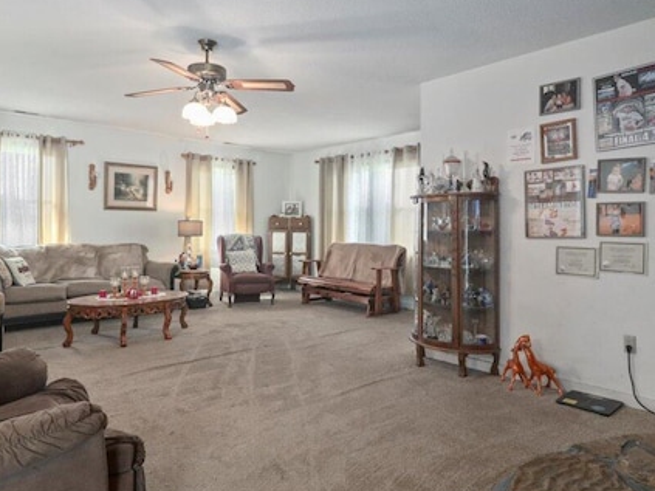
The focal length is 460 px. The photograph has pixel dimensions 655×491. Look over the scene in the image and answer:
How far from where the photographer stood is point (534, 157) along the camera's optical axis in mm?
3509

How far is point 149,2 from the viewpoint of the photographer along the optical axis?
109 inches

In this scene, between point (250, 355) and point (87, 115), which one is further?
point (87, 115)

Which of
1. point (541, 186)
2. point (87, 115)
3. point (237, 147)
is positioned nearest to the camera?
point (541, 186)

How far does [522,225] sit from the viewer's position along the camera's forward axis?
3.60 metres

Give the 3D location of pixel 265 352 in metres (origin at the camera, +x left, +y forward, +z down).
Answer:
(0.56, 4.18, 0.97)

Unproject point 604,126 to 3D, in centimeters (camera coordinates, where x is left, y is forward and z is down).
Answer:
(-188, 316, -81)

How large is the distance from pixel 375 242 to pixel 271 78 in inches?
140

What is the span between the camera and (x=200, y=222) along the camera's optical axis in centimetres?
693

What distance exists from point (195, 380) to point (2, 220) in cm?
405

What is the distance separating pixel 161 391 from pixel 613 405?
2991 mm

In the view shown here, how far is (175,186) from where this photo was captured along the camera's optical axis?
23.6ft

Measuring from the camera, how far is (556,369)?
3.41m

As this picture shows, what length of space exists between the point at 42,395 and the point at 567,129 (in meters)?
3.54

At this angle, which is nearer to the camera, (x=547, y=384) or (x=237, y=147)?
(x=547, y=384)

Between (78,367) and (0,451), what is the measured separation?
2.77 metres

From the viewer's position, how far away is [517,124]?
361 centimetres

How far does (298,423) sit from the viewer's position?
8.83ft

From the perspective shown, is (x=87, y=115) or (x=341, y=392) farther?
(x=87, y=115)

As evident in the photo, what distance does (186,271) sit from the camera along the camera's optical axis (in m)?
6.51

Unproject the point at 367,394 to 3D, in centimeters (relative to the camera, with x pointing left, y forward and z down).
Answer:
(-28, 319, 102)

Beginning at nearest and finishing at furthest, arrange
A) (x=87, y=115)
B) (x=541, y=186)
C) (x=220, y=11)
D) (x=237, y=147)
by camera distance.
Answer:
(x=220, y=11), (x=541, y=186), (x=87, y=115), (x=237, y=147)

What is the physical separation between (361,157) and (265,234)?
2.29 metres
